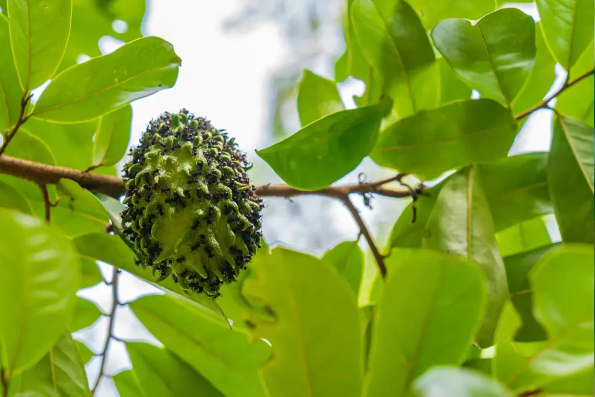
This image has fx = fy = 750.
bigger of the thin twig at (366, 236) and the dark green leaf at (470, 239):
The dark green leaf
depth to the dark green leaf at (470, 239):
407mm
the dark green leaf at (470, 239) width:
39mm
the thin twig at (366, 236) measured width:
4mm
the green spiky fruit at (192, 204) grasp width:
75mm
